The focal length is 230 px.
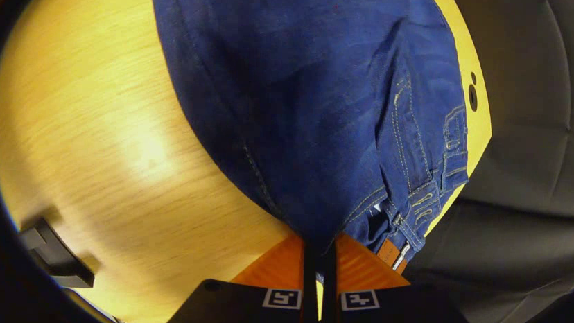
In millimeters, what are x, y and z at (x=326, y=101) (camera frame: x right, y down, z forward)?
(19, -34, 104)

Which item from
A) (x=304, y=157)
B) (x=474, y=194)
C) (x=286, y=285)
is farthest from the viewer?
(x=474, y=194)

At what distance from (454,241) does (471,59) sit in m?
0.480

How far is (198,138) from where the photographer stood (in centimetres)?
8.9

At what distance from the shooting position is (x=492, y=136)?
34.2 centimetres

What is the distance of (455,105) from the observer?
0.192 m

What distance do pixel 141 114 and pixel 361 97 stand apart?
0.113 metres

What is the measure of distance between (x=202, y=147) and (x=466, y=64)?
402mm

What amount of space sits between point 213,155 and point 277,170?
30 millimetres

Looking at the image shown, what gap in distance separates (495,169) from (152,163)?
2.055 ft

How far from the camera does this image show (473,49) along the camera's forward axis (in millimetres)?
269

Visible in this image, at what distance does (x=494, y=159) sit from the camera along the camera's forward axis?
0.356 m

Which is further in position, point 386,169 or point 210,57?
point 386,169

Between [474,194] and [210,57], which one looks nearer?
[210,57]

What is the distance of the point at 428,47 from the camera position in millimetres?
148

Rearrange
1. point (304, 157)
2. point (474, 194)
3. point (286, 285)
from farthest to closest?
point (474, 194) > point (304, 157) > point (286, 285)

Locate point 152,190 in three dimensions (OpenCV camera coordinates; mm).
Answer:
(-62, 17, 87)

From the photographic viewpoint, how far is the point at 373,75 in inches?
4.62

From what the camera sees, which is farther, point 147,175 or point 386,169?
point 386,169

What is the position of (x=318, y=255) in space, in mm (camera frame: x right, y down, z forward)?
(15, 56, 105)

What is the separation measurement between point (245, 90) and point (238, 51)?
0.067 ft

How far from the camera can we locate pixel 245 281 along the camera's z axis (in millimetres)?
76

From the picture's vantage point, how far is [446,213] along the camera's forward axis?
0.474 meters
